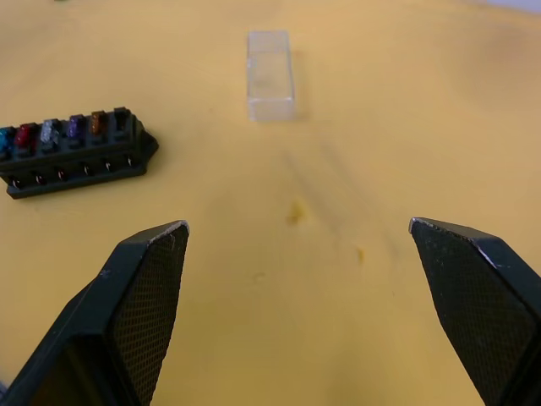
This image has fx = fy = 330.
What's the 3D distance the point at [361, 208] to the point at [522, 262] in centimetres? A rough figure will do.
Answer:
12 cm
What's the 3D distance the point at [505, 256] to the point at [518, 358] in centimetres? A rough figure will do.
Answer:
2 cm
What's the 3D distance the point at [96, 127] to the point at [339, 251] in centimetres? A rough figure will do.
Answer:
15 cm
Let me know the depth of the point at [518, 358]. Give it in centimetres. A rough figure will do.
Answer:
6 cm
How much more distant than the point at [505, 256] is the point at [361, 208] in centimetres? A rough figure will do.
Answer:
12 cm
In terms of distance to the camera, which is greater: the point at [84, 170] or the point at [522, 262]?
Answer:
the point at [84, 170]
